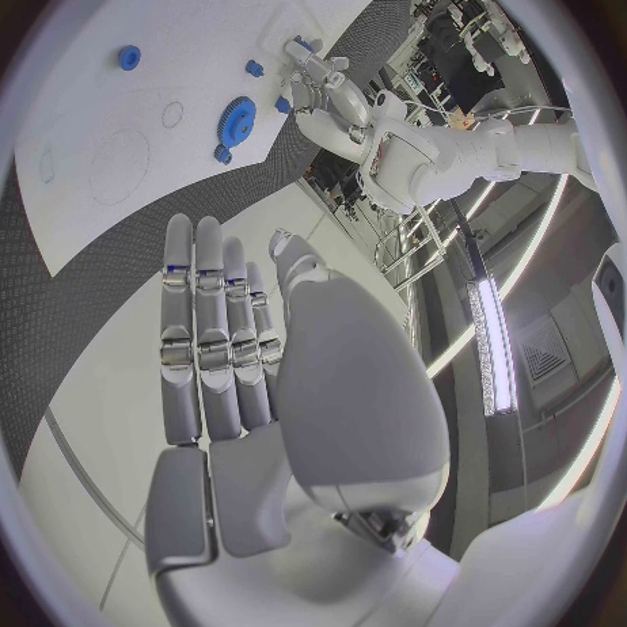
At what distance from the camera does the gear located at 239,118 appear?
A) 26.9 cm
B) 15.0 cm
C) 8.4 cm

B)

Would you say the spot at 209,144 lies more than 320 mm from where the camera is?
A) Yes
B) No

B)

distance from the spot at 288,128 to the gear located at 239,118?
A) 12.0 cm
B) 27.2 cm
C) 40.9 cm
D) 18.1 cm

D)

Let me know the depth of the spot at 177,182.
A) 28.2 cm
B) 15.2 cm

B)

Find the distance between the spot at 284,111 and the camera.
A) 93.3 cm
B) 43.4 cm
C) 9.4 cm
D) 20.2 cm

D)

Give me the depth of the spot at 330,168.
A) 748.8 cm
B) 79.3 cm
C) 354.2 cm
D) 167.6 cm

D)

